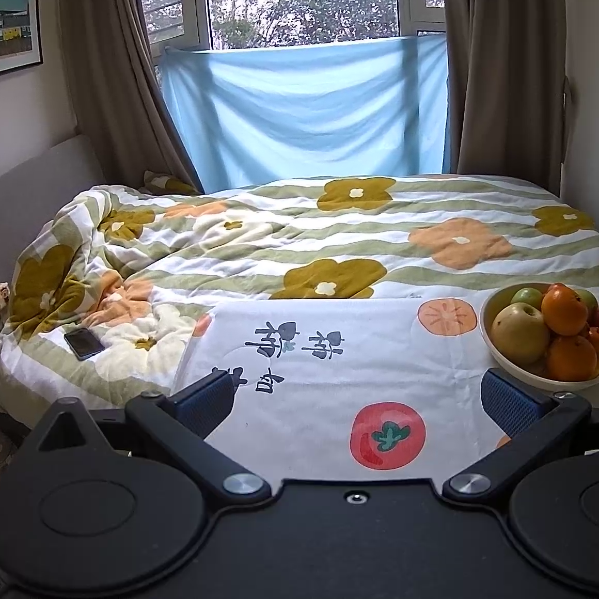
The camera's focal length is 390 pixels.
The estimated depth of the green apple seen at 519,334 from the camera is 16.2 in.
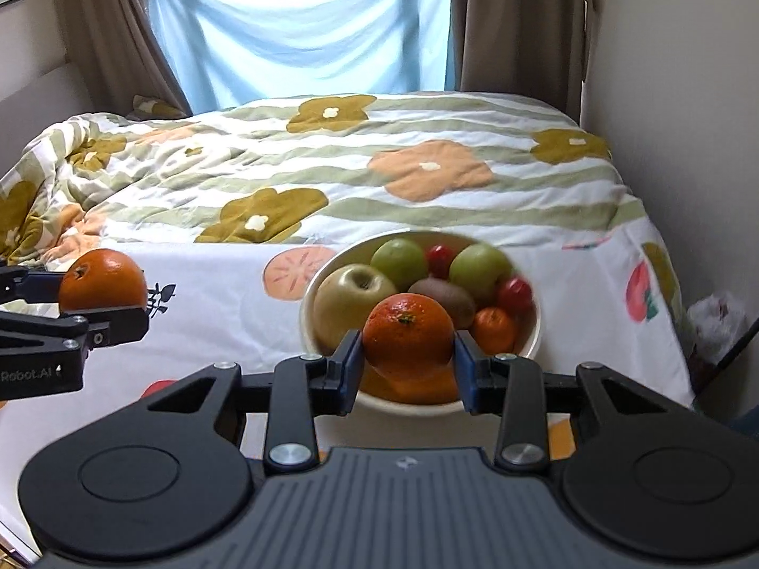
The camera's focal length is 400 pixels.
The estimated depth of the kiwi seen at 454,299 from the camera is 11.9 in.
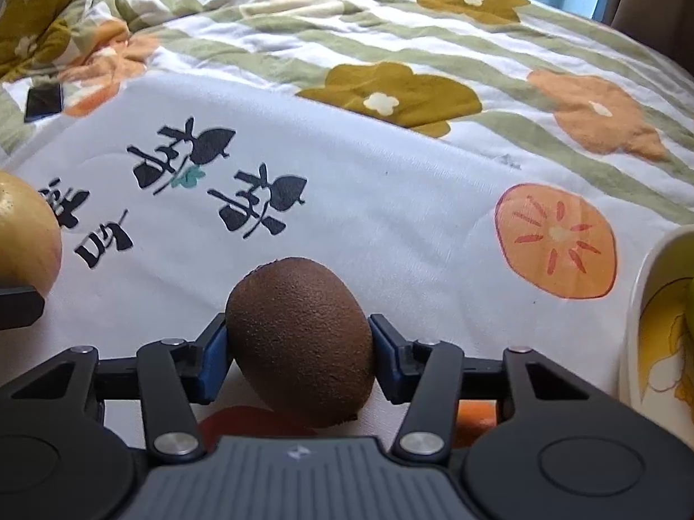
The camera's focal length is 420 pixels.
The estimated depth of the flowered quilt seen at 495,72 from the camera is 25.7 in.
